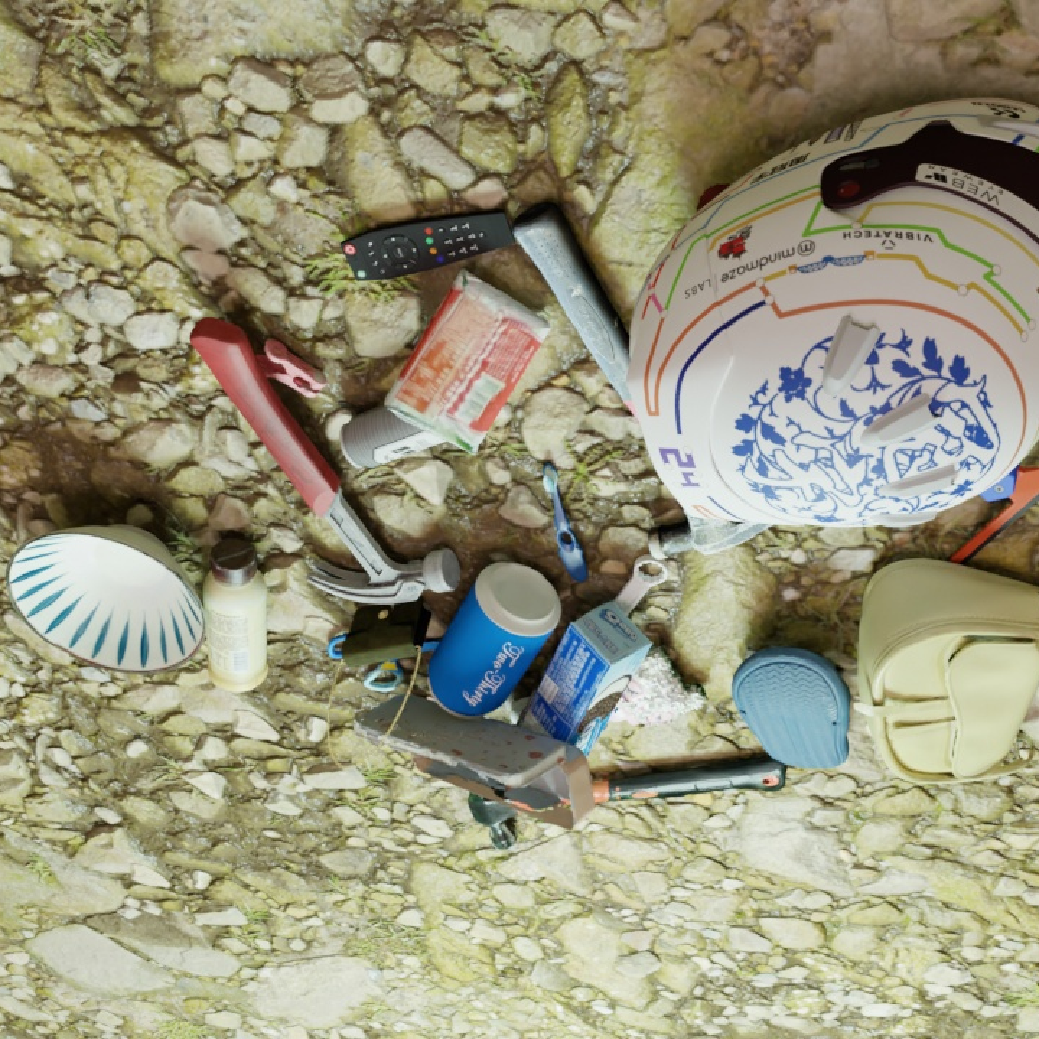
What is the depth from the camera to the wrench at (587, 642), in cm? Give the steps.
Opposite edges: (649, 557), (557, 739)
Physical size across the line of sight ≈ 18.7 cm
Apparent size = sqrt((649 - 557)^2 + (739 - 557)^2) = 204 px
Focal length ≈ 1320 px
Depth = focal length * physical size / apparent size = 1320 * 18.7 / 204 = 121.0 cm
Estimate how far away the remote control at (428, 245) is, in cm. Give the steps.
Opposite edges: (346, 262), (510, 226)
Physical size across the line of sight ≈ 11.9 cm
Apparent size = sqrt((510 - 346)^2 + (262 - 226)^2) = 168 px
Depth = focal length * physical size / apparent size = 1320 * 11.9 / 168 = 93.5 cm
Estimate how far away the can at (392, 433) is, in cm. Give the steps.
Opposite edges: (351, 463), (438, 435)
Physical size across the line of sight ≈ 7.2 cm
Apparent size = sqrt((438 - 351)^2 + (463 - 435)^2) = 91 px
Depth = focal length * physical size / apparent size = 1320 * 7.2 / 91 = 104.4 cm
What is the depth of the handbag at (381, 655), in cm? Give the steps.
Opposite edges: (426, 607), (362, 684)
Physical size across the line of sight ≈ 8.7 cm
Apparent size = sqrt((426 - 362)^2 + (684 - 607)^2) = 100 px
Depth = focal length * physical size / apparent size = 1320 * 8.7 / 100 = 114.8 cm
